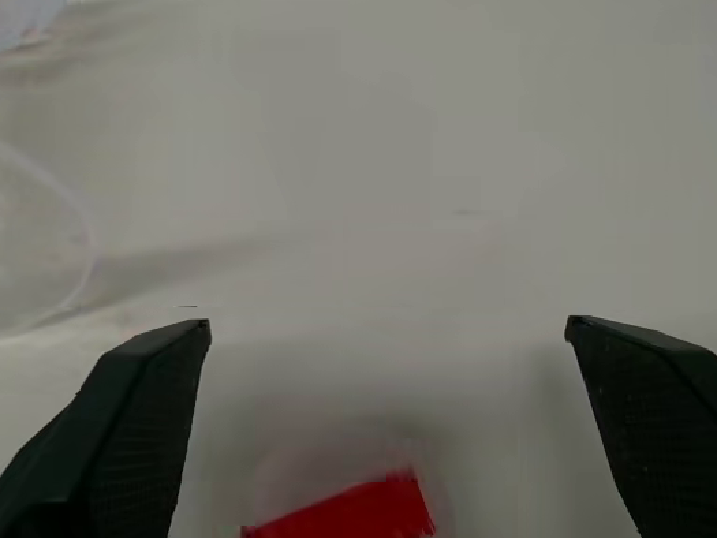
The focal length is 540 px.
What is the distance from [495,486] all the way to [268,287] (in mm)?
68

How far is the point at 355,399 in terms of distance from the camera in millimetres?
110

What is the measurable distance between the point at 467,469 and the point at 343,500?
0.080 feet

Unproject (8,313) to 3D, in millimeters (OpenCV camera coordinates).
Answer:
(-86, 11, 128)

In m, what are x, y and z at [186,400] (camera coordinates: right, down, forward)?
(-0.028, 0.021, 0.085)

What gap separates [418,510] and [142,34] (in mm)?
187

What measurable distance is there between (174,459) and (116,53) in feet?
0.536

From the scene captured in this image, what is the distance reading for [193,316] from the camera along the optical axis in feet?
0.420

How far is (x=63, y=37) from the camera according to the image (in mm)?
190

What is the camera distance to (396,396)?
11.1cm

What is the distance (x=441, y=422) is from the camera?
0.354 feet

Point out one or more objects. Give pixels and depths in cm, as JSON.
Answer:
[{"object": "cap", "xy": [336, 529], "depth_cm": 9.1}]

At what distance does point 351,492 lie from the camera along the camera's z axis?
0.315 ft

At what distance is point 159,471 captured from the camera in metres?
0.073

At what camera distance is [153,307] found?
0.129 m

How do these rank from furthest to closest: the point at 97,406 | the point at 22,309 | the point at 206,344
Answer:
the point at 22,309 > the point at 206,344 > the point at 97,406

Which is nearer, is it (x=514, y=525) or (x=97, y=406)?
(x=97, y=406)

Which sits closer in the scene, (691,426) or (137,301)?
(691,426)
